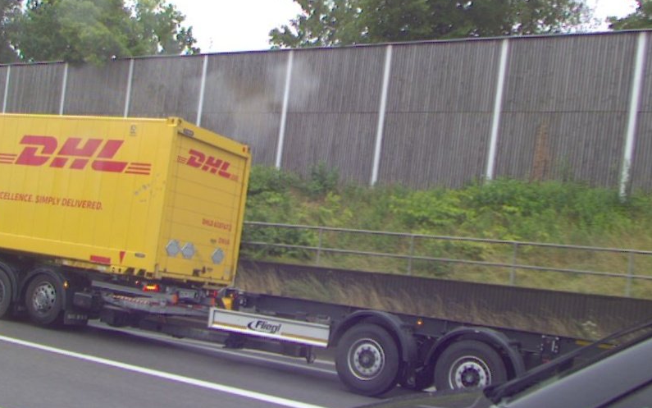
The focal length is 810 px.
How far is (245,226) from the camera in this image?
1486 centimetres

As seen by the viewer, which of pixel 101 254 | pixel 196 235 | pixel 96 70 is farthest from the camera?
pixel 96 70

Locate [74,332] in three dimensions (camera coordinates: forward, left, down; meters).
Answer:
(15.23, 4.88, 2.38)

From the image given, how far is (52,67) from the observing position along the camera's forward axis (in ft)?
121

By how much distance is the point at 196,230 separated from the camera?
44.6ft

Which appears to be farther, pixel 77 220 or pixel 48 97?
pixel 48 97

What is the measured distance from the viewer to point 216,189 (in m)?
13.9

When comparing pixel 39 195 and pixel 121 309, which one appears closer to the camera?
pixel 121 309

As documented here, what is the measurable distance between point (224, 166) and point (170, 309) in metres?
2.57

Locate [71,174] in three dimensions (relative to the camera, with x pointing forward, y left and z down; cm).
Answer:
(1506, 480, -52)

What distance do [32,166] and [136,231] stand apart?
2.97 metres

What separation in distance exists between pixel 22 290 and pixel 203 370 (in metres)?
5.31

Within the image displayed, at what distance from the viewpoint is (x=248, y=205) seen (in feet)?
48.9

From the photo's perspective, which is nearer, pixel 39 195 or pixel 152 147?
pixel 152 147

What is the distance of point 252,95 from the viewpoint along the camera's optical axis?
30.9m

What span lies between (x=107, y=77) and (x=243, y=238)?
22.3m

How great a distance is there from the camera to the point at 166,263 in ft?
45.2

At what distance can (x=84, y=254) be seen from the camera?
14648 millimetres

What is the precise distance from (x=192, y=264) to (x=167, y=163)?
182cm

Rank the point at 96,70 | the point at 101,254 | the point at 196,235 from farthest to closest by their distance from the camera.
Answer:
1. the point at 96,70
2. the point at 101,254
3. the point at 196,235

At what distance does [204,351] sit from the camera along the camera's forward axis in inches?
590

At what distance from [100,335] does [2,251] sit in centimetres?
329

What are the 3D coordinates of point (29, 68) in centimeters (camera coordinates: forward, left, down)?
(3755, 1387, -605)
